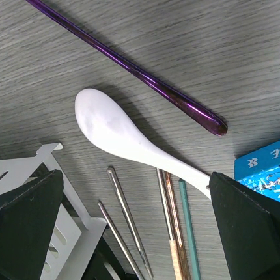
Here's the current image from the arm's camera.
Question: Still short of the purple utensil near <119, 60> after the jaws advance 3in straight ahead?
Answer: No

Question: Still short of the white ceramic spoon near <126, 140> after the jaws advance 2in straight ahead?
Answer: No

